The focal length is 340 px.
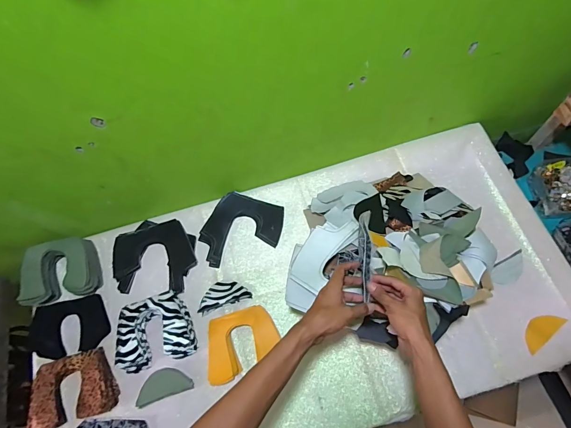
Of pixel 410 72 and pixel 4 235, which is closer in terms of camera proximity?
pixel 410 72

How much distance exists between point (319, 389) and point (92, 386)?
46.6cm

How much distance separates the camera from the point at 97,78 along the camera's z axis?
529 mm

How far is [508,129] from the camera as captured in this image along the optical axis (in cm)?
99.9

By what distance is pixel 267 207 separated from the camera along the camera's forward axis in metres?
0.87

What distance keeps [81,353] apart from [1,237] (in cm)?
33.3

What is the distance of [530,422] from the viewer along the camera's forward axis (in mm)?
1233

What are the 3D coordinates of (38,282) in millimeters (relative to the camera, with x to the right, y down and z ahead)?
(-536, 151, 770)

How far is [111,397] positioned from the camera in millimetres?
706

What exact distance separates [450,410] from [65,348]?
761 millimetres

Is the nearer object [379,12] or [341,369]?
[379,12]

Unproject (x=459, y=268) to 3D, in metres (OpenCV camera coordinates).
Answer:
(0.350, 0.110, 0.661)

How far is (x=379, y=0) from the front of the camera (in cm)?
52.7

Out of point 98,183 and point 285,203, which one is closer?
point 98,183

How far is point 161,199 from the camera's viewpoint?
33.12 inches

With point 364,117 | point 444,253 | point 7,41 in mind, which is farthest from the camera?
point 364,117

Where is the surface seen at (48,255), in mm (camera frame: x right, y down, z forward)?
(-535, 95, 803)

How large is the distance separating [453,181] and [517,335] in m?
0.38

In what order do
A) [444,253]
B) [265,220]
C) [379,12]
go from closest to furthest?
[379,12] → [444,253] → [265,220]

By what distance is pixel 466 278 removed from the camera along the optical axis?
2.132ft

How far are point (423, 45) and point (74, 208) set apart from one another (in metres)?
0.80

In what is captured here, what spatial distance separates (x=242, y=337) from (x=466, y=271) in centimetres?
48.8

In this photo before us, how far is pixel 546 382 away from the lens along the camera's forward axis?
129.6 cm
